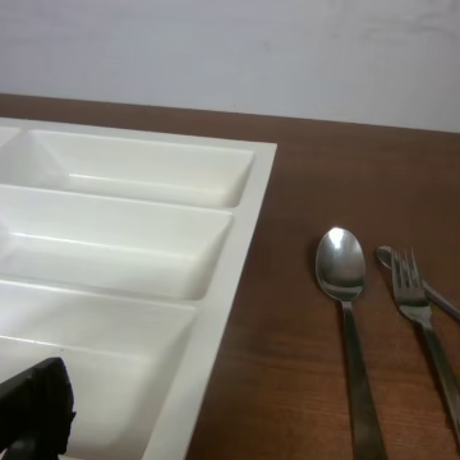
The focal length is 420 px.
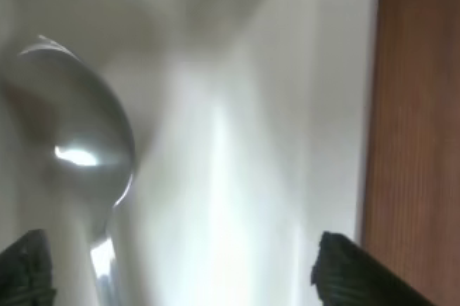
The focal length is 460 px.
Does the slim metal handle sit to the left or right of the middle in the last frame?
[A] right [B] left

B

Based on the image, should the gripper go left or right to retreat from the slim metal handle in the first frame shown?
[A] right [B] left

B

